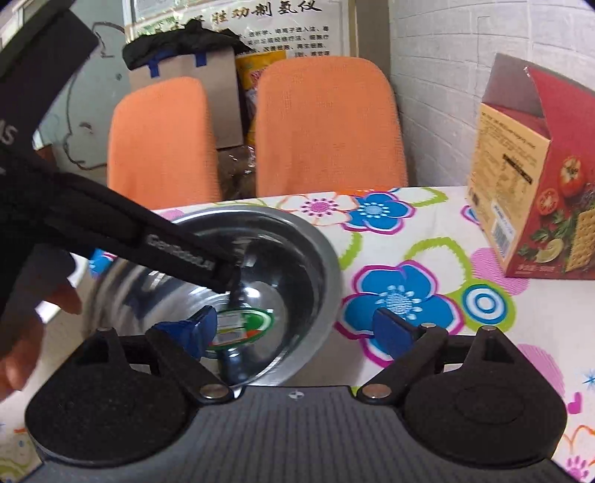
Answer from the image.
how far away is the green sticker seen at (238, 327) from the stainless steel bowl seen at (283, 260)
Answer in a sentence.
The stainless steel bowl seen at (283, 260) and the green sticker seen at (238, 327) sit about 5.1 cm from each other.
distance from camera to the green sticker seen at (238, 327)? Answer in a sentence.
The distance between the lens and the green sticker seen at (238, 327) is 15.7 cm.
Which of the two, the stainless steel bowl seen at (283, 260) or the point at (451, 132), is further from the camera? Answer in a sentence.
Between the stainless steel bowl seen at (283, 260) and the point at (451, 132), the one lying at greater depth is the point at (451, 132).
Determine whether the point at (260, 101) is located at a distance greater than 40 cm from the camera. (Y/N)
Y
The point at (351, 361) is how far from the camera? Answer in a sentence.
By my estimate, the point at (351, 361) is 14.0 cm from the camera.
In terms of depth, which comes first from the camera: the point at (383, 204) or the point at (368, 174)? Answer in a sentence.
Measured from the camera, the closer of the point at (383, 204) and the point at (368, 174) is the point at (383, 204).
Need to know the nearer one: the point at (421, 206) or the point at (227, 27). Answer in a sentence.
Comparing the point at (421, 206) and the point at (227, 27), the smaller distance from the camera belongs to the point at (421, 206).
